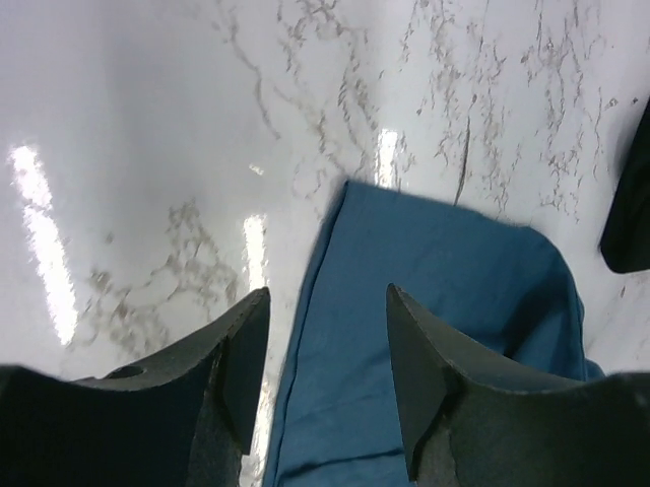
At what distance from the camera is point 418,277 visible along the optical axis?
24.6 centimetres

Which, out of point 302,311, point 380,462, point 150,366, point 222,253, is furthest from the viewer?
point 380,462

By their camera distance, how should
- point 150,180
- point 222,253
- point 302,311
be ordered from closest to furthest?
point 150,180 < point 222,253 < point 302,311

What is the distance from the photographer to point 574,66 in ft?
0.782

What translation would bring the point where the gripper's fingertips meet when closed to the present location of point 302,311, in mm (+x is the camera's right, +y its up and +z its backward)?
(-14, -18, -68)

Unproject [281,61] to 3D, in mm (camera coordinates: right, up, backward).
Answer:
(-20, 76, -164)

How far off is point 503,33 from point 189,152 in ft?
0.563

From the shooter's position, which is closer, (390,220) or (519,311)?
(390,220)

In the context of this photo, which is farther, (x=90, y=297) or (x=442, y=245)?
(x=442, y=245)

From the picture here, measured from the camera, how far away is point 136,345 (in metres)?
0.183

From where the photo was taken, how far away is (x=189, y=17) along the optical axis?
0.473 feet

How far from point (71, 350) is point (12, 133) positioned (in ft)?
0.301

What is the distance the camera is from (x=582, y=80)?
0.246m

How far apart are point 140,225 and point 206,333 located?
0.288 feet

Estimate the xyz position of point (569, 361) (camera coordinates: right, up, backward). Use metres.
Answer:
(0.173, -0.085, -0.285)

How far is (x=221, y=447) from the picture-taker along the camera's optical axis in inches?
3.29

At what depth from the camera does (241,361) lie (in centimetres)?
10.0

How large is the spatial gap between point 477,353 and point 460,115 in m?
0.165

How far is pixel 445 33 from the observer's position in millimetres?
192

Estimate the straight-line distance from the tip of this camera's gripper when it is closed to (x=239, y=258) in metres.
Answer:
0.060

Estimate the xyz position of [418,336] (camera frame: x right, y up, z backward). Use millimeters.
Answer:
(21, -22, -96)

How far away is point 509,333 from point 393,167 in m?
0.180

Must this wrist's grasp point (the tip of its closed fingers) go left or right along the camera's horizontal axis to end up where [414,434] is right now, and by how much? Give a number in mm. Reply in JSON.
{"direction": "right", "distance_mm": 23}

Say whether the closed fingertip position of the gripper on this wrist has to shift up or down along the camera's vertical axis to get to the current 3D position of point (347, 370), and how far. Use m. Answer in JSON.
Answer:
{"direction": "down", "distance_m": 0.060}

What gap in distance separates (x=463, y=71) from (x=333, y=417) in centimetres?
22.1

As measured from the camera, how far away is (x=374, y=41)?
0.178 meters

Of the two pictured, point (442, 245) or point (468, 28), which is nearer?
point (468, 28)
